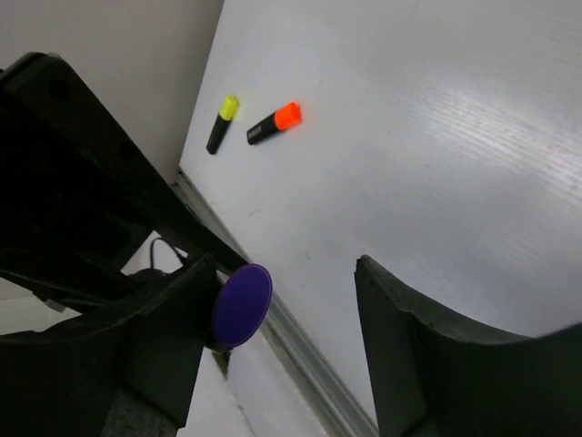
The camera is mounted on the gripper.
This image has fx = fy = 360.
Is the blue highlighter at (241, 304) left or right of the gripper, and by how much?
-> 0.5 in to the left
